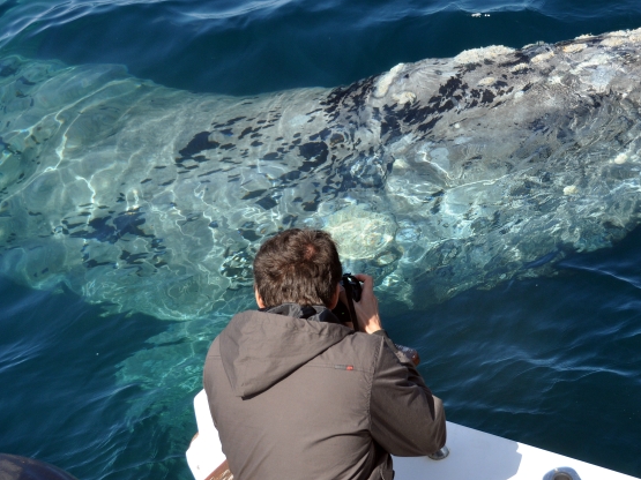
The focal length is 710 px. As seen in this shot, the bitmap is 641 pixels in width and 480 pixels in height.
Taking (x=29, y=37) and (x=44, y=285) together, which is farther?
(x=29, y=37)

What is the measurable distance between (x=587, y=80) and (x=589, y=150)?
2.33 ft

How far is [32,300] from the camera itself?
6937mm

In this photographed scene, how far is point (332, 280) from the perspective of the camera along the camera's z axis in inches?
119

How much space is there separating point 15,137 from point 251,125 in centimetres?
250

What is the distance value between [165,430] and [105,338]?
4.40ft

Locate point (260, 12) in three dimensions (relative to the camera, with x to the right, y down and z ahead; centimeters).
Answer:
(-83, -317, 1002)

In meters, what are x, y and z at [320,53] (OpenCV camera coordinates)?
(0.00, -2.41, 9.25)

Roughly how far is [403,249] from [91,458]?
2904 millimetres

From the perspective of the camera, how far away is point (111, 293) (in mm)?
6521

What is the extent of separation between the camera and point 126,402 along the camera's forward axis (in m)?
5.79

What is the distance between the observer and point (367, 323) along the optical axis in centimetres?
326

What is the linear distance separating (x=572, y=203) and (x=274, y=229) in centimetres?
254

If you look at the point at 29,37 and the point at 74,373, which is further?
the point at 29,37

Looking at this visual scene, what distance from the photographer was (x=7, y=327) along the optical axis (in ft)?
22.3

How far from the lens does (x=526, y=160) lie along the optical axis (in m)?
6.04

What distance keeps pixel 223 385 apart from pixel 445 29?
7.51 m

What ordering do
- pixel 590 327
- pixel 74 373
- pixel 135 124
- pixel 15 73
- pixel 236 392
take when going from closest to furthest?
1. pixel 236 392
2. pixel 590 327
3. pixel 74 373
4. pixel 135 124
5. pixel 15 73

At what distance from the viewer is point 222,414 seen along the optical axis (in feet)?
9.58

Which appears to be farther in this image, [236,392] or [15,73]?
[15,73]

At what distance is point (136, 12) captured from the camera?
33.9 feet

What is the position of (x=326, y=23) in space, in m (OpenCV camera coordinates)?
(0.08, -2.94, 9.72)

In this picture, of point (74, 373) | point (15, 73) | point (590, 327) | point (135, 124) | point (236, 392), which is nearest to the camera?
point (236, 392)
